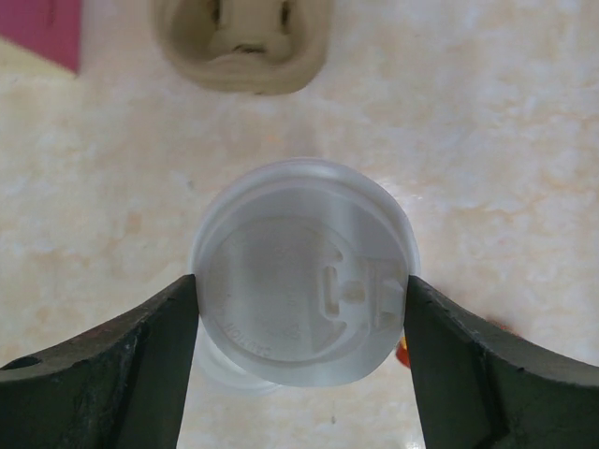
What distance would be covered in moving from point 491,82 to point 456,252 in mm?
138

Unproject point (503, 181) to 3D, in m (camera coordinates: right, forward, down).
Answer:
(0.166, 0.323, -0.035)

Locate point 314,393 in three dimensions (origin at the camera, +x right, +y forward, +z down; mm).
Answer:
(14, 350, 147)

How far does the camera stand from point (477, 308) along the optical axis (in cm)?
33.7

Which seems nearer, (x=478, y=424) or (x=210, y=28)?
(x=478, y=424)

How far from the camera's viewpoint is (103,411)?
75 millimetres

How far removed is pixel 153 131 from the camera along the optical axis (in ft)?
1.064

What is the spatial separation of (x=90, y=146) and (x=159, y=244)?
9.5 centimetres

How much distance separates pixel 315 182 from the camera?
5.29 inches

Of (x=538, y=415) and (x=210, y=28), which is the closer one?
(x=538, y=415)

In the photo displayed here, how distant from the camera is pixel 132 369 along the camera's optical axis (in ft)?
0.285

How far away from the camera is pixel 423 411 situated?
0.119 metres

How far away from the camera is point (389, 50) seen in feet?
1.024

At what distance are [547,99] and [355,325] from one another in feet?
0.927

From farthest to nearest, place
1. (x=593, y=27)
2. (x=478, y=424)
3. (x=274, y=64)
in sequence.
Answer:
(x=593, y=27), (x=274, y=64), (x=478, y=424)

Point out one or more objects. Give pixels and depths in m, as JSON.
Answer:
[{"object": "coffee", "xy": [286, 253], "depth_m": 0.139}]

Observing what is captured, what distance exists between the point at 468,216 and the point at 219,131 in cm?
21.3

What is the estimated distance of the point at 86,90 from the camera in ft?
1.054
